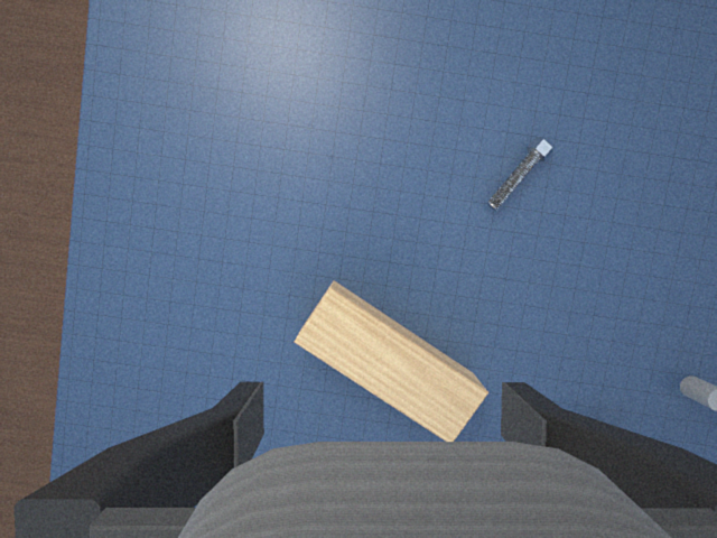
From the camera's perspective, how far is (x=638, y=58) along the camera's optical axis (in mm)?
266

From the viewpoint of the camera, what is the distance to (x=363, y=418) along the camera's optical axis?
0.943 feet

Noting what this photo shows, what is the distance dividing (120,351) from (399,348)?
0.601 ft

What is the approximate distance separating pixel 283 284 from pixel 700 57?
29.5cm

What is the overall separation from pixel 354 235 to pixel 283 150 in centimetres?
6.9

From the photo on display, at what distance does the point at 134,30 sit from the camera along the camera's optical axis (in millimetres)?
264

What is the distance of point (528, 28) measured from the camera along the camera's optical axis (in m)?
0.265

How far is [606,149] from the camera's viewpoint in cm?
27.1

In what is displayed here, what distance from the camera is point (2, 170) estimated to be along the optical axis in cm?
100.9

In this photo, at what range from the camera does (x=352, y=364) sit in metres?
0.247

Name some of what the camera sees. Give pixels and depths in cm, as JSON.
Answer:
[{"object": "cap", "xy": [700, 391], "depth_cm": 26.9}, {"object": "block", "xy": [391, 362], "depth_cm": 24.7}, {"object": "bolt", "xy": [529, 161], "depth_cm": 26.3}]

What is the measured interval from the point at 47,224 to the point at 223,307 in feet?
3.255

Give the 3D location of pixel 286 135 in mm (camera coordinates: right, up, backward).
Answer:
(-45, 84, -270)

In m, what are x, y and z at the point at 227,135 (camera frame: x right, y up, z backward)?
(-0.082, 0.084, -0.270)

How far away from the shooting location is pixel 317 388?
28.5 cm
